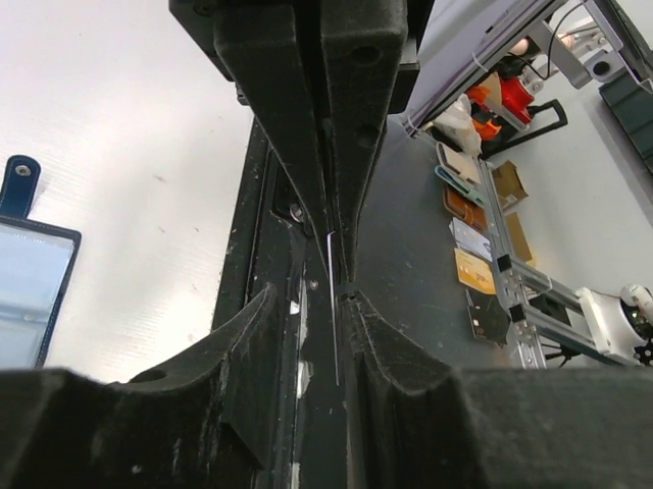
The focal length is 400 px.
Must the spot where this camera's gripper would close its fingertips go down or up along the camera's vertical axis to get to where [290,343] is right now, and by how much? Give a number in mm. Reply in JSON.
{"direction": "down", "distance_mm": 81}

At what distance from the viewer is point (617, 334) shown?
0.849m

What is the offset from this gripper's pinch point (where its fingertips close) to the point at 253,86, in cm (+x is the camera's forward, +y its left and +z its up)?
(-3.7, 1.5, 6.5)

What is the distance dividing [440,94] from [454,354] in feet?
1.615

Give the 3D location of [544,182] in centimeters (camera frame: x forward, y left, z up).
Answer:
(259.0, -140.6, 43.6)

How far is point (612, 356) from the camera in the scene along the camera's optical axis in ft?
2.738

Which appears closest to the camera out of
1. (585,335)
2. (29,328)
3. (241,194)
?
(29,328)

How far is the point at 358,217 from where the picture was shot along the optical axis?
0.165 meters

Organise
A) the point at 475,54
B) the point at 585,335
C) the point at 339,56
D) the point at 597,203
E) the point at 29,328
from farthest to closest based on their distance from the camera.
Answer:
the point at 597,203
the point at 585,335
the point at 475,54
the point at 29,328
the point at 339,56

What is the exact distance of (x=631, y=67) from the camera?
1.719 ft

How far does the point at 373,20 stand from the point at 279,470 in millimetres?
363

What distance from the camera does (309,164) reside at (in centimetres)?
14.3

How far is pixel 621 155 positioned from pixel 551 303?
1.893 metres

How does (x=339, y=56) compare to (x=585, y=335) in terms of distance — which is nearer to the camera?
(x=339, y=56)

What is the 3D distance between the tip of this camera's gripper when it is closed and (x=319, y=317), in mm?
319

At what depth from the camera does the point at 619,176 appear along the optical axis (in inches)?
86.61

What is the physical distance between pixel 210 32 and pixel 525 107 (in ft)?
5.014

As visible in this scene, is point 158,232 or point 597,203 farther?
point 597,203

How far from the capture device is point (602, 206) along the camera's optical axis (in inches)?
87.77

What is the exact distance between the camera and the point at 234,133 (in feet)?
1.711

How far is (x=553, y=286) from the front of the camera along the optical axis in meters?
0.867

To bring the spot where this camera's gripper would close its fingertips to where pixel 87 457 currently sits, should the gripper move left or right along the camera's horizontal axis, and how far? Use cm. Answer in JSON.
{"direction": "left", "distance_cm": 1.7}

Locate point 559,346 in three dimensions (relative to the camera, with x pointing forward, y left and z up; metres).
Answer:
(0.930, -0.542, -0.229)

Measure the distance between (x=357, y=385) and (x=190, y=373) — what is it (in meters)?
0.034

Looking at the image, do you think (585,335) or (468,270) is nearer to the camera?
(468,270)

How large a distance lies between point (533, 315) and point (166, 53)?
738 millimetres

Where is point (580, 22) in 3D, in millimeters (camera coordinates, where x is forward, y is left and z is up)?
(731, -465, 420)
